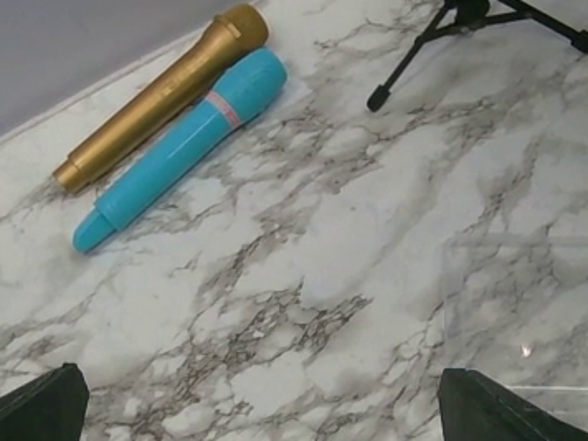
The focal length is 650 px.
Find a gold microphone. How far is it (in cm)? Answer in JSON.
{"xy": [235, 32], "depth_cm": 56.4}
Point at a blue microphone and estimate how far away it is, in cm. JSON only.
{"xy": [253, 81], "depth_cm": 54.9}
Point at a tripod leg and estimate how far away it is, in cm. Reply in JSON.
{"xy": [382, 91], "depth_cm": 56.0}
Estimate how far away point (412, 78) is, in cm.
57.3
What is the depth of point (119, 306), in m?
0.534
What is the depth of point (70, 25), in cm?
57.3
